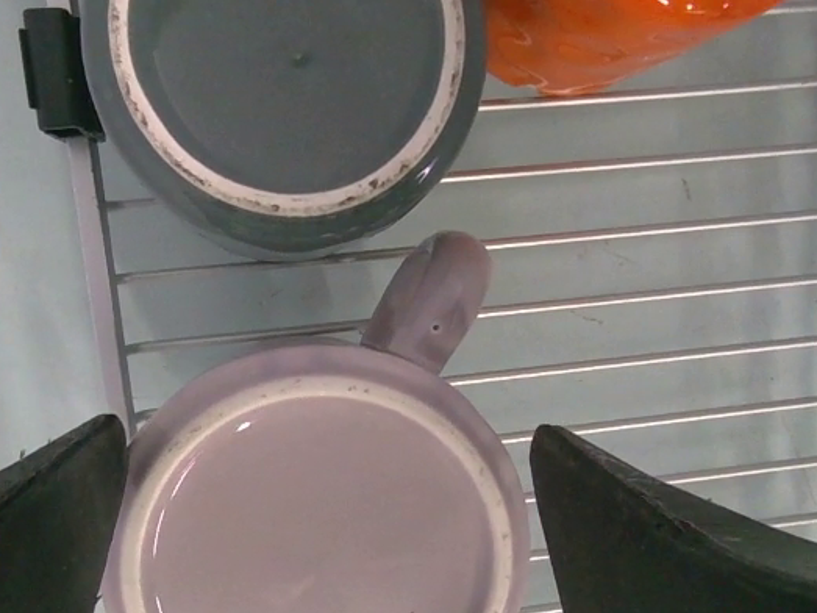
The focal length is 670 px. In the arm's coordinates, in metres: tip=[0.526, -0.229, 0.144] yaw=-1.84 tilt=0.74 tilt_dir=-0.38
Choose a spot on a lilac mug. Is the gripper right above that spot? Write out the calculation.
Lilac mug: pixel (317, 571)
Spot straight below the gripper: (334, 437)
Offset right in the picture ≈ -0.004 m
Offset up in the picture ≈ -0.033 m
Picture right, in the arm's axes = (cos(yaw), sin(yaw)) = (cos(-1.84), sin(-1.84)) = (-0.266, -0.964)
Picture up, in the arm's axes = (-sin(yaw), cos(yaw)) = (0.964, -0.266)
Move = offset right · picture right + offset up · picture up = -0.004 · (-0.266, -0.964) + (-0.033) · (0.964, -0.266) = (-0.031, 0.013) m
Target = tip + move = (0.526, -0.229) + (-0.031, 0.013) = (0.495, -0.216) m
Length of the move = √((-0.031)² + 0.013²) = 0.034 m
Lined up (within 0.02 m)? 0.034 ≥ 0.02, so no
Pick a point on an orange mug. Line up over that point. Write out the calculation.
Orange mug: pixel (580, 35)
Spot straight below the gripper: (334, 437)
Offset right in the picture ≈ 0.065 m
Offset up in the picture ≈ 0.095 m
Picture right, in the arm's axes = (cos(yaw), sin(yaw)) = (cos(-1.84), sin(-1.84)) = (-0.266, -0.964)
Picture up, in the arm's axes = (-sin(yaw), cos(yaw)) = (0.964, -0.266)
Move = offset right · picture right + offset up · picture up = 0.065 · (-0.266, -0.964) + 0.095 · (0.964, -0.266) = (0.074, -0.088) m
Target = tip + move = (0.526, -0.229) + (0.074, -0.088) = (0.600, -0.317) m
Length of the move = √(0.074² + (-0.088)²) = 0.115 m
Lined up to begin with (within 0.02 m)? 0.115 ≥ 0.02, so no
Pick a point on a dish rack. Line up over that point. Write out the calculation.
Dish rack: pixel (731, 215)
Spot straight below the gripper: (334, 437)
Offset right in the picture ≈ 0.180 m
Offset up in the picture ≈ 0.057 m
Picture right, in the arm's axes = (cos(yaw), sin(yaw)) = (cos(-1.84), sin(-1.84)) = (-0.266, -0.964)
Picture up, in the arm's axes = (-sin(yaw), cos(yaw)) = (0.964, -0.266)
Move = offset right · picture right + offset up · picture up = 0.180 · (-0.266, -0.964) + 0.057 · (0.964, -0.266) = (0.007, -0.189) m
Target = tip + move = (0.526, -0.229) + (0.007, -0.189) = (0.533, -0.418) m
Length of the move = √(0.007² + (-0.189)²) = 0.189 m
Lined up to begin with (within 0.02 m)? 0.189 ≥ 0.02, so no
